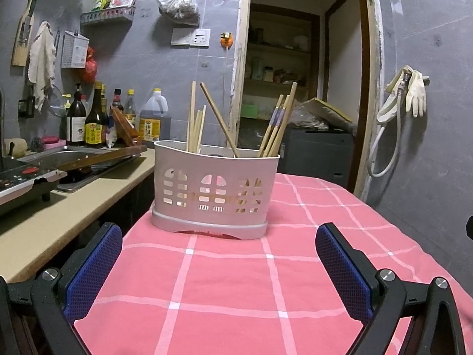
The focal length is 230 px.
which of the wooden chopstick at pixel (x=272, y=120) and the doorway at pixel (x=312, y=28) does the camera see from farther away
doorway
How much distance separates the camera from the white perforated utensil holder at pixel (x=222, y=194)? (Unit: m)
0.323
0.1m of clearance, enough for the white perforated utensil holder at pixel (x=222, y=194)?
No
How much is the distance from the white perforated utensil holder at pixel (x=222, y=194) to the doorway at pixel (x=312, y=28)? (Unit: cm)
238.3
